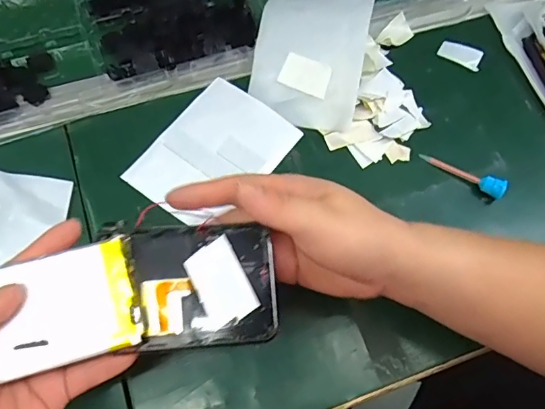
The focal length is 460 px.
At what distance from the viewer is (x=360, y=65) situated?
1.363 ft

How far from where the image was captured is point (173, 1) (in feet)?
1.442

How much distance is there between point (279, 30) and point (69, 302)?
303 millimetres

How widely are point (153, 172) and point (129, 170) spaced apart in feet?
0.070

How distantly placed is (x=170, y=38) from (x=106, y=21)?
7.0cm

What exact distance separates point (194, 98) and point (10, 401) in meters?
0.279

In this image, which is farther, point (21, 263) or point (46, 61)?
point (46, 61)

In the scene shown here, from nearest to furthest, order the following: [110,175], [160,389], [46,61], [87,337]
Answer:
[87,337], [160,389], [110,175], [46,61]

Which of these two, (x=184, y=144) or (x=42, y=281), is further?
(x=184, y=144)

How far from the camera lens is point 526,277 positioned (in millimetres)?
289

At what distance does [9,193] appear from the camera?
0.365 m

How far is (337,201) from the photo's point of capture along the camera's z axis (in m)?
0.276

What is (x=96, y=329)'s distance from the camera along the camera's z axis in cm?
25.5

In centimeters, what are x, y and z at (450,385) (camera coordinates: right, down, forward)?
(21.0, 21.2, 54.7)

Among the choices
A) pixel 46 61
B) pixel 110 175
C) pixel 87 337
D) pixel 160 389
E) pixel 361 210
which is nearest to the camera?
pixel 87 337

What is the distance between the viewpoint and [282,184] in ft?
0.953

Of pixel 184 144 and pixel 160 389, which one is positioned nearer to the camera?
pixel 160 389

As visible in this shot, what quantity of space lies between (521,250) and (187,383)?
0.823ft

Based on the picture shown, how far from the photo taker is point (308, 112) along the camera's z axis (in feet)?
1.388

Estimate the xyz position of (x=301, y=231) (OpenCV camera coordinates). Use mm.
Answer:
(17, 16, 266)

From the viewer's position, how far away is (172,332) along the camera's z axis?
273 mm

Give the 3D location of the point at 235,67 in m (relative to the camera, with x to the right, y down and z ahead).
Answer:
(-0.035, -0.129, 0.438)

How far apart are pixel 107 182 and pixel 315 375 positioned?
0.230m
